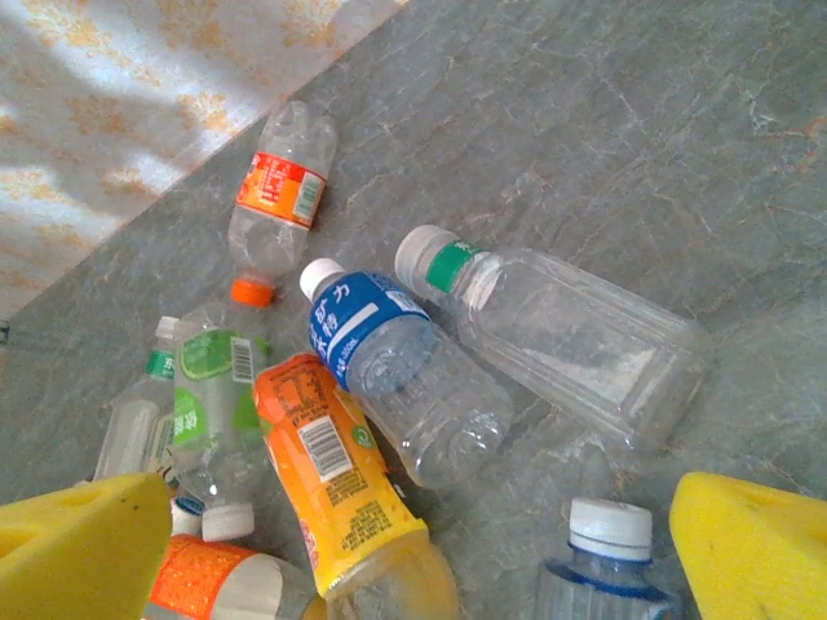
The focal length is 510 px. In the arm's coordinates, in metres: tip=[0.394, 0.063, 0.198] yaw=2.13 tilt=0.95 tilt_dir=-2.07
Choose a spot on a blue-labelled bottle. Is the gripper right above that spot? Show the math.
Blue-labelled bottle: at (434, 403)
Where the gripper would land: (639, 487)
Gap right in the picture ≈ -0.072 m
Gap up in the picture ≈ 0.037 m
Picture right, in the arm's axes = (cos(yaw), sin(yaw)) = (cos(2.13), sin(2.13)) = (-0.531, 0.848)
Picture up, in the arm's axes = (-sin(yaw), cos(yaw)) = (-0.848, -0.531)
Move = gap right * picture right + gap up * picture up = -0.072 * (-0.531, 0.848) + 0.037 * (-0.848, -0.531) = (0.007, -0.081) m
Target = tip + move = (0.394, 0.063) + (0.007, -0.081) = (0.401, -0.018) m
Length of the move = sqrt(0.007^2 + (-0.081)^2) = 0.081 m
Lined up (within 0.02 m)? 0.081 >= 0.02, so no
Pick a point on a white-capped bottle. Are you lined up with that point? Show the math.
White-capped bottle: at (596, 349)
Where the gripper would land: (639, 487)
Gap right in the picture ≈ 0.003 m
Gap up in the picture ≈ 0.054 m
Picture right, in the arm's axes = (cos(yaw), sin(yaw)) = (cos(2.13), sin(2.13)) = (-0.531, 0.848)
Picture up, in the arm's axes = (-sin(yaw), cos(yaw)) = (-0.848, -0.531)
Move = gap right * picture right + gap up * picture up = 0.003 * (-0.531, 0.848) + 0.054 * (-0.848, -0.531) = (-0.047, -0.026) m
Target = tip + move = (0.394, 0.063) + (-0.047, -0.026) = (0.347, 0.037) m
Length of the move = sqrt((-0.047)^2 + (-0.026)^2) = 0.054 m
Lined up (within 0.02 m)? 0.054 >= 0.02, so no
